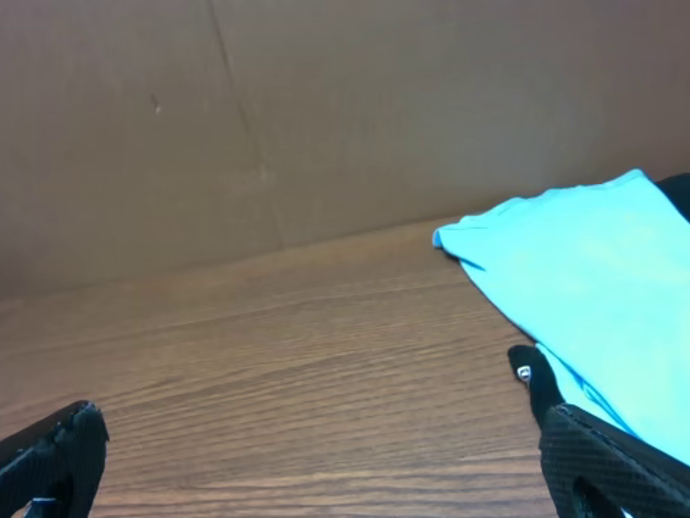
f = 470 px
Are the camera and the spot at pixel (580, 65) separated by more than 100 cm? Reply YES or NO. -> NO
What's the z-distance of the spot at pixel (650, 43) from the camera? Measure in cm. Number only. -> 52.5
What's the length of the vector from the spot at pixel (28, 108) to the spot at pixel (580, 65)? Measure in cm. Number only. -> 65.2
